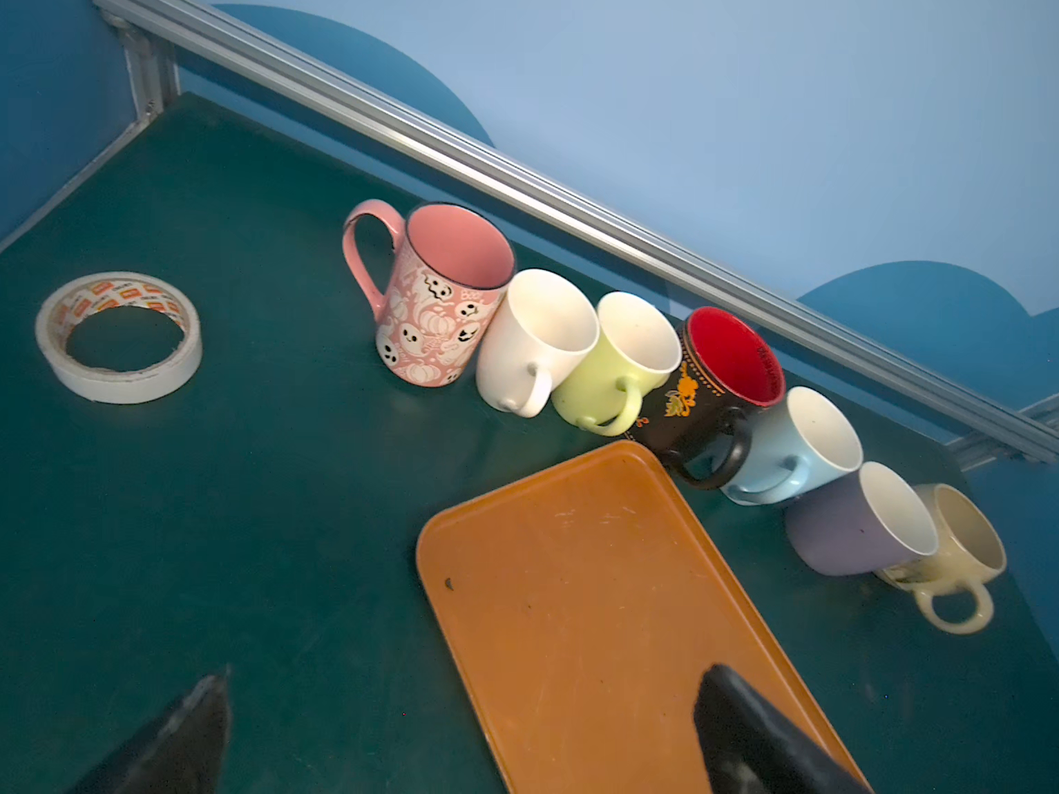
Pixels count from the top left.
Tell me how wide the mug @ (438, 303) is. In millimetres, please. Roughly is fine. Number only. 127
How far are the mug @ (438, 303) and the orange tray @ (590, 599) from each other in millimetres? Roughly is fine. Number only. 240
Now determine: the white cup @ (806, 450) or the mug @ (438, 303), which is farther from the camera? white cup
